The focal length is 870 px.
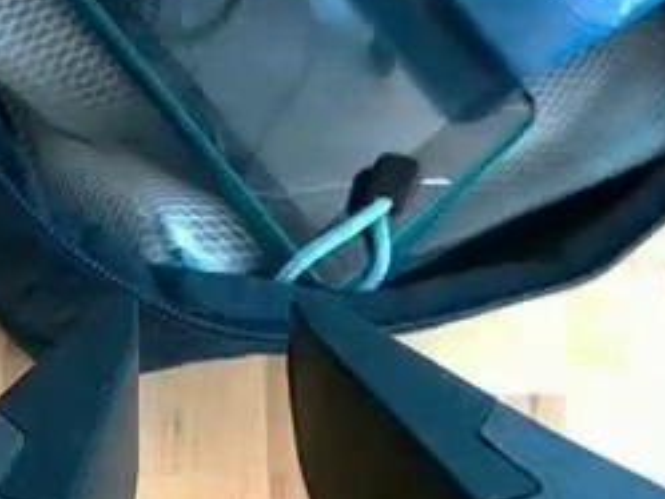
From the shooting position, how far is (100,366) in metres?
0.08

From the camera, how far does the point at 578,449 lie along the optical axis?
0.241 feet

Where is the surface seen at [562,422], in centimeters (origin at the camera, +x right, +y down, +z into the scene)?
(8.4, 6.5, 36.0)

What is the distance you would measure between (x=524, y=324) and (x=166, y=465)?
0.514ft

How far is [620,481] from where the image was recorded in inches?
2.70

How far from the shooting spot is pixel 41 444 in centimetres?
6.5

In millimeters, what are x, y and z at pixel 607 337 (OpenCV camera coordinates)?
(106, 34, 382)

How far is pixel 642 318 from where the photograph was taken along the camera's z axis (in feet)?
1.29

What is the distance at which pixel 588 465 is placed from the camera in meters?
0.07

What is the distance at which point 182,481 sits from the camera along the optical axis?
26.9cm

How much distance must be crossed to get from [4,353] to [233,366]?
0.249 feet

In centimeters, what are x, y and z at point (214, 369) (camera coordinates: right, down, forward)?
(-3.9, 3.9, 28.1)

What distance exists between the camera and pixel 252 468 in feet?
0.93

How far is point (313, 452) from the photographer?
9.8 cm
